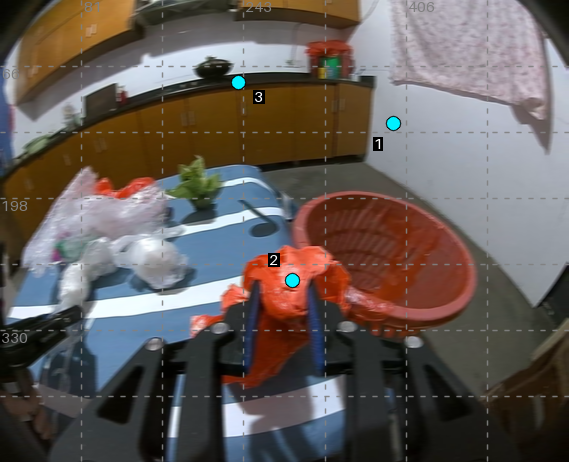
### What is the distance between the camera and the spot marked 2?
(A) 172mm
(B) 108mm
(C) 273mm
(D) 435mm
B

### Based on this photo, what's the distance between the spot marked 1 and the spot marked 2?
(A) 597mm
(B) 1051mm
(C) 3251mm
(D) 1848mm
D

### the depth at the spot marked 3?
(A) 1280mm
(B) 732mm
A

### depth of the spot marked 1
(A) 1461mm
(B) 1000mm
A

